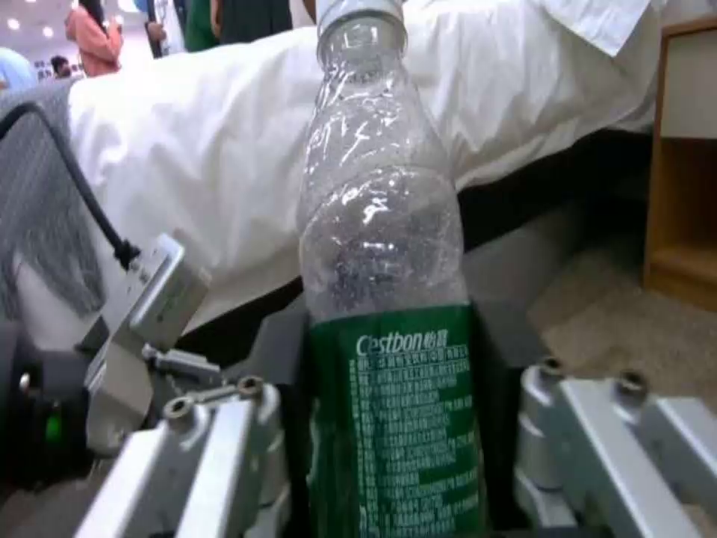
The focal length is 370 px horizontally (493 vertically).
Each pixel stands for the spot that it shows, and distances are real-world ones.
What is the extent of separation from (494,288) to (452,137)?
1.022 feet

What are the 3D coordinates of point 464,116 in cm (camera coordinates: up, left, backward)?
(18.7, -17.7, -61.1)

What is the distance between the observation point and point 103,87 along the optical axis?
0.459m

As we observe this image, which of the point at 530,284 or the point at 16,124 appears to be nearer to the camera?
the point at 16,124

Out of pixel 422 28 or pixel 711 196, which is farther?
pixel 711 196

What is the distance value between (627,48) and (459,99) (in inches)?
12.58

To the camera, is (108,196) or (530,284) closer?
(108,196)

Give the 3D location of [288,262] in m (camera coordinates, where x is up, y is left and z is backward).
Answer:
(0.003, 0.105, -0.558)

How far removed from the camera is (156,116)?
18.39 inches

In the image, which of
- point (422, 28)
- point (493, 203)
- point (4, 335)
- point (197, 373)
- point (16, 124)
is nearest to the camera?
point (4, 335)

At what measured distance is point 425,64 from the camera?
594 mm

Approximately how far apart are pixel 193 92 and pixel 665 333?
0.931m

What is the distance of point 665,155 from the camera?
0.790m

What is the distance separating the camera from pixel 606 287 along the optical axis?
91.3 cm

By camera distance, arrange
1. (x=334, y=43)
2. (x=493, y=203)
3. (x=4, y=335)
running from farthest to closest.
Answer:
(x=493, y=203) > (x=4, y=335) > (x=334, y=43)

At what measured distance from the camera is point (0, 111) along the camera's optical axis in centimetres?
42.3

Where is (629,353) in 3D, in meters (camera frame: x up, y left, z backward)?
(-0.132, -0.539, -0.724)

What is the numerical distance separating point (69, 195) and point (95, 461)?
0.356 m

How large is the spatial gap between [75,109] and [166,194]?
0.418 feet

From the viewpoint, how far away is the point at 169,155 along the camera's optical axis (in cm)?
46.9

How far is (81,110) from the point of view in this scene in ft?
1.463

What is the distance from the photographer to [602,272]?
961 mm

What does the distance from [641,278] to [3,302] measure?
1.222 metres
